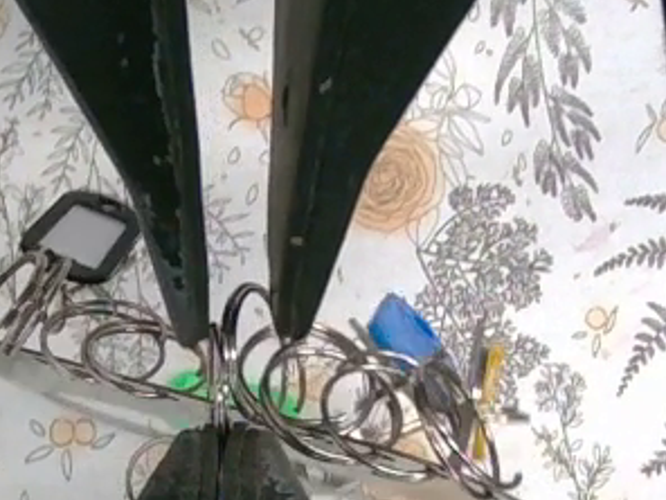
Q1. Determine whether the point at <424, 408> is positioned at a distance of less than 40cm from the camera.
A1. Yes

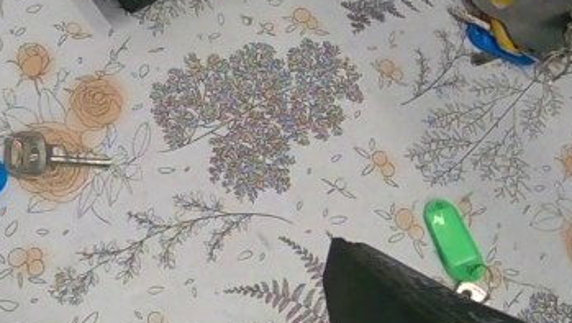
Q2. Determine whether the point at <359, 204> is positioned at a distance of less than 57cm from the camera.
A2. Yes

